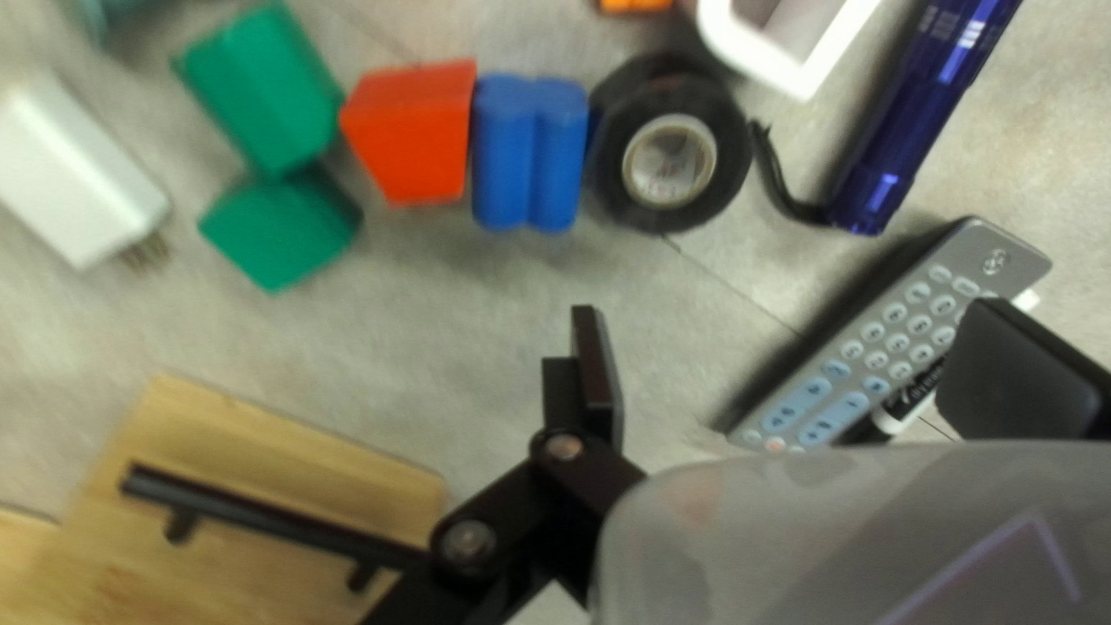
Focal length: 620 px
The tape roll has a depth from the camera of 21 centimeters.
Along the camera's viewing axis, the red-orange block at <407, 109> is 18 centimeters out.
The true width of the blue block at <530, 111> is 4 centimeters.
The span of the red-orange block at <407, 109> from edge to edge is 4 centimeters.
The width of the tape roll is 5 centimeters.
